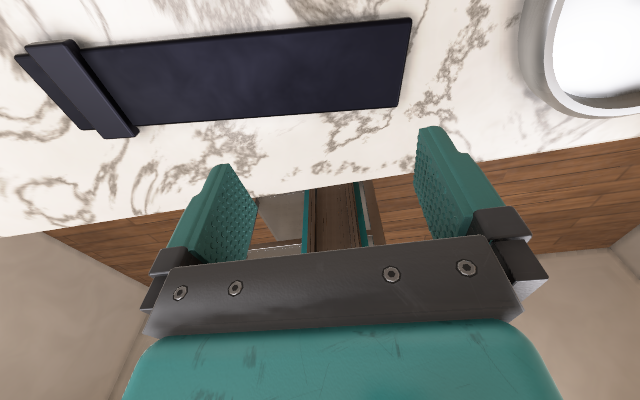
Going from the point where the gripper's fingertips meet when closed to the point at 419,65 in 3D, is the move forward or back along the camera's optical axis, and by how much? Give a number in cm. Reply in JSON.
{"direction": "forward", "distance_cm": 16.2}

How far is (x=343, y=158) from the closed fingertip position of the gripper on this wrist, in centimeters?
27.7

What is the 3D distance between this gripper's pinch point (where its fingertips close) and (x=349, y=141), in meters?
0.260

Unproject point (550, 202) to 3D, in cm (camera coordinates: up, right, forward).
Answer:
(-1.7, 159.8, 164.2)

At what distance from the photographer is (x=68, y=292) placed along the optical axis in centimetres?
199.6

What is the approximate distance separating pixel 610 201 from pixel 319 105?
240.5cm

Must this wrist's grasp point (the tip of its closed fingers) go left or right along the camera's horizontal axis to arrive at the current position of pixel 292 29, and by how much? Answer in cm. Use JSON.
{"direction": "left", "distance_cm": 3.3}

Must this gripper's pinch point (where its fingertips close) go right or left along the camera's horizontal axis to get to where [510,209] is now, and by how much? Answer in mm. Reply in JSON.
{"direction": "right", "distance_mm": 54}

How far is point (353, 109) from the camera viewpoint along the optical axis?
32.3cm

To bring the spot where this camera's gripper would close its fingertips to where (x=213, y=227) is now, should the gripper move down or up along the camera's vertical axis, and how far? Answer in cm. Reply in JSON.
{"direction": "down", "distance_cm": 2.6}

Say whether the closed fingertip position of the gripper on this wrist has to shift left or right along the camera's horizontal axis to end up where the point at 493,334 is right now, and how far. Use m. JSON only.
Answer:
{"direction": "right", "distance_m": 0.032}

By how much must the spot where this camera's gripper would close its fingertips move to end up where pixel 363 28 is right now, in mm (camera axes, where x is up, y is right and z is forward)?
(170, 44, 124)

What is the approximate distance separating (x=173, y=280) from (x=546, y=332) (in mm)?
2669

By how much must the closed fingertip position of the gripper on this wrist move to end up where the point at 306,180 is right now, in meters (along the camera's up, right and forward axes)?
(0.022, -0.028, 0.307)

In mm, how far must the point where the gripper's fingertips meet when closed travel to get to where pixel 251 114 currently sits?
243

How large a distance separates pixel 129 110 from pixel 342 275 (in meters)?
0.397

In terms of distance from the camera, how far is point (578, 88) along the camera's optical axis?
1.018ft

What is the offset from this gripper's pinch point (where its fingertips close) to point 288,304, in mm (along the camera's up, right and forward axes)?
(-41, -11, -69)

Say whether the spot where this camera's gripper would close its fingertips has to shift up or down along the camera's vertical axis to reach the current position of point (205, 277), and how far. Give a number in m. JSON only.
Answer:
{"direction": "down", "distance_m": 0.038}

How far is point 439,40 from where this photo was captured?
273 millimetres
